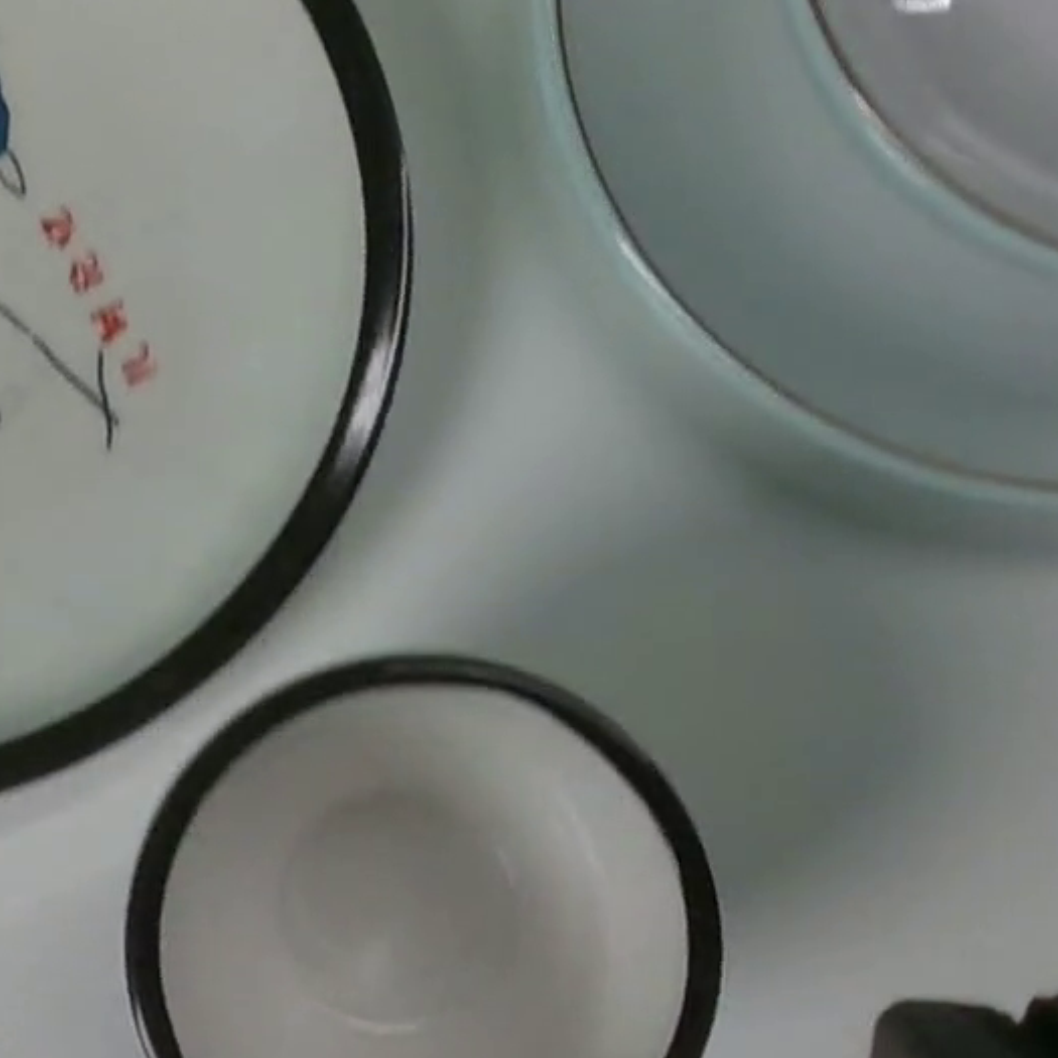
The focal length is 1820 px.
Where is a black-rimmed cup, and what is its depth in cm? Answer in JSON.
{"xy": [424, 923], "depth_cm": 30.1}
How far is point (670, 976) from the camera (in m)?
0.234
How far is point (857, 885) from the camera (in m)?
0.310
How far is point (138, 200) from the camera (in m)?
0.307
